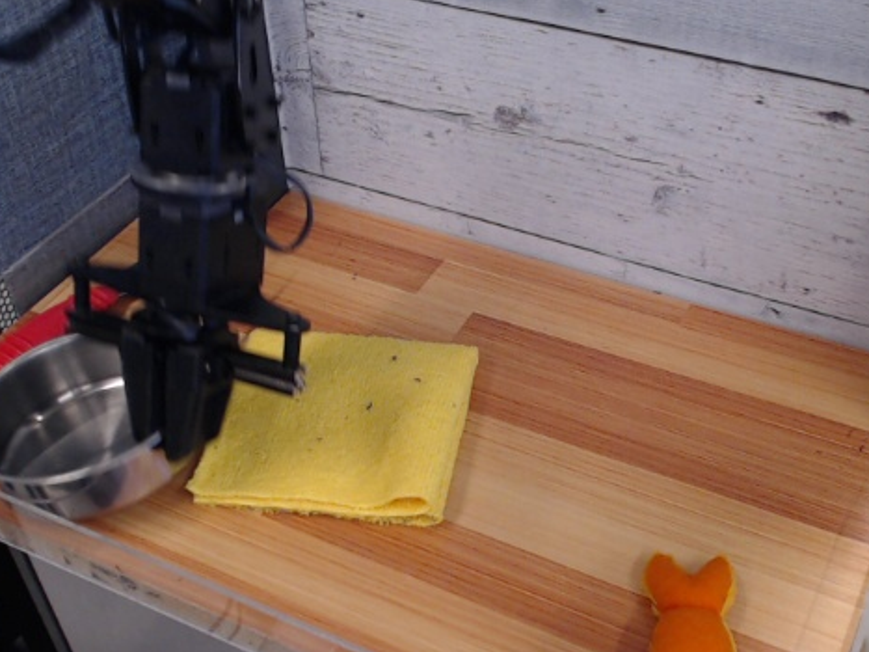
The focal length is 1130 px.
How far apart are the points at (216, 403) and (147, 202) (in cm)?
8.5
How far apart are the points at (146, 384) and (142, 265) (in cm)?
4.6
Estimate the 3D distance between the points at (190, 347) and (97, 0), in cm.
14.6
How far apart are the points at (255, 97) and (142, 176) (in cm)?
4.8
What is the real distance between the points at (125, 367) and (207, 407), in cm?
3.6
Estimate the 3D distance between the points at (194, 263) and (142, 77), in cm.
6.4
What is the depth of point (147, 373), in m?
0.42
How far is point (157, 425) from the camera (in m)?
0.44
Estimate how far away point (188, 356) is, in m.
0.41
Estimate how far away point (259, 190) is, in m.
0.42
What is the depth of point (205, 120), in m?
0.38
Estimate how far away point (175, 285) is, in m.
0.41
